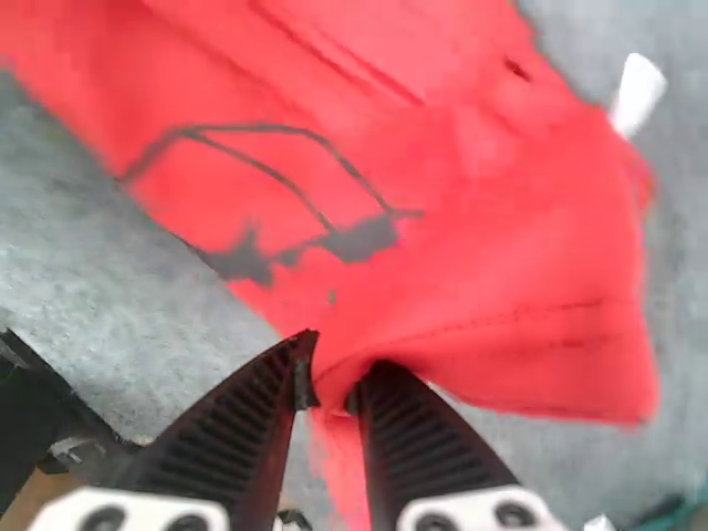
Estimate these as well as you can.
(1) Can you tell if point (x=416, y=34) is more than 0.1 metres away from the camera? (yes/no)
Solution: Yes.
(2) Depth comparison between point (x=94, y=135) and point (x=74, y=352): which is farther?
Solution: Point (x=74, y=352).
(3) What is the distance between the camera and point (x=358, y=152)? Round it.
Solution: 0.18 metres.
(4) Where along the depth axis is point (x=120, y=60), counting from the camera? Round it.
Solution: 0.16 metres.
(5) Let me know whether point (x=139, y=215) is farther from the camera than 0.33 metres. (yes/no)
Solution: No.
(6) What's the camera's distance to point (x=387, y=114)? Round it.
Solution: 0.17 metres.
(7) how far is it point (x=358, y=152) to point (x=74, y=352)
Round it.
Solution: 0.16 metres.
